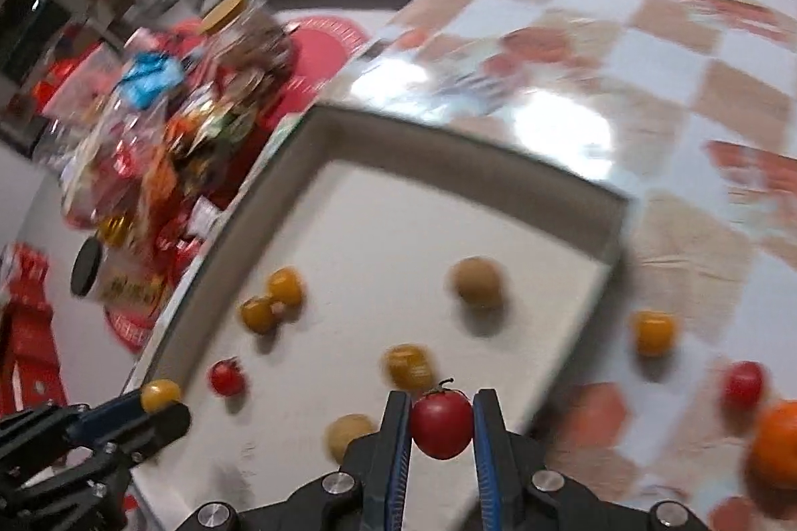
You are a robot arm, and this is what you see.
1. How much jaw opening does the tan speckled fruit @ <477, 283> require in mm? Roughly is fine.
23 mm.
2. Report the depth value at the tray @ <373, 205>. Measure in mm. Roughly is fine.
236 mm.
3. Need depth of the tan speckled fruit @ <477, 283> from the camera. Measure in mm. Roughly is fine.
180 mm.
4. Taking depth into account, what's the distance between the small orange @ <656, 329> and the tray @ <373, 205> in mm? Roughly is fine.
167 mm.
